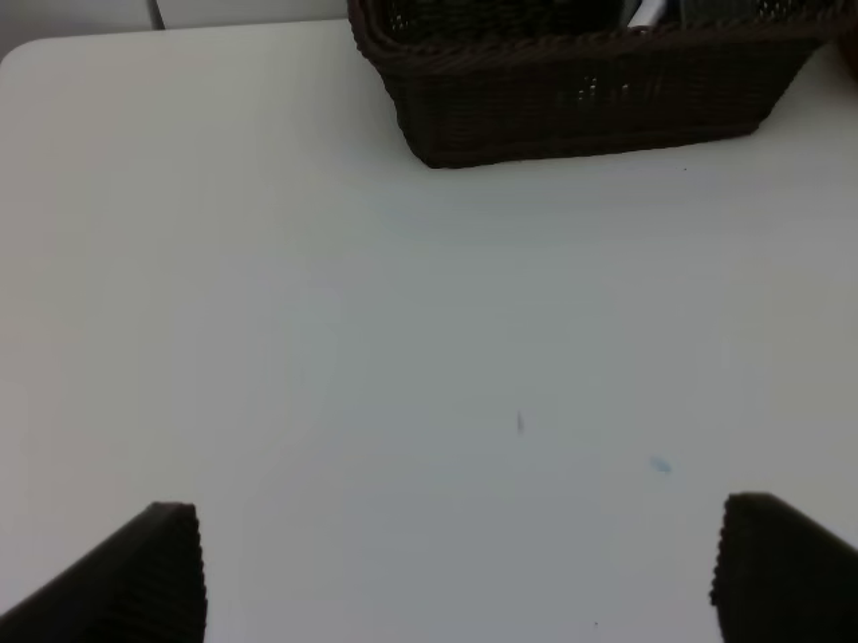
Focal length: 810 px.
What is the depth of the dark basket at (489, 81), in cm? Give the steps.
Physical span ≈ 25.1 cm
Edge pixels: (385, 83), (788, 83)
Apparent span = 788 - 385 = 403 px
Depth = focal length × physical span / apparent span = 810 × 25.1 / 403 = 50.4 cm
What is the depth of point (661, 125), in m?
0.526
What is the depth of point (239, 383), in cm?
43.9
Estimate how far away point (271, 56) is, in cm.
60.9
